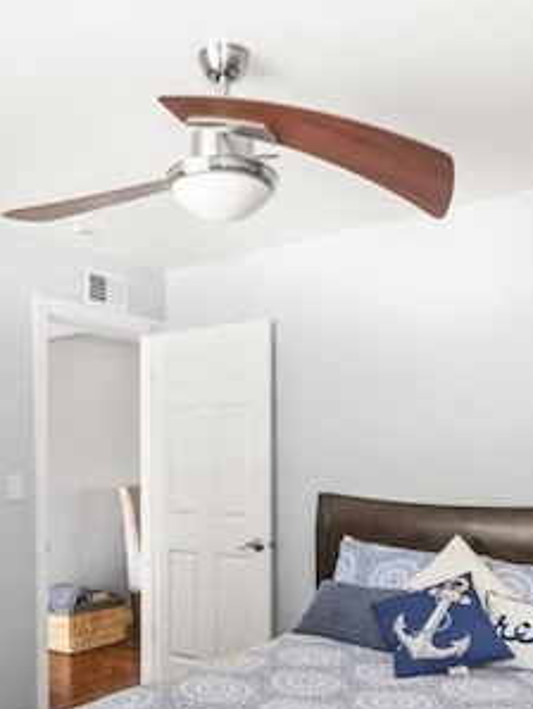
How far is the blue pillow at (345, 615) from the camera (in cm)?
302.3
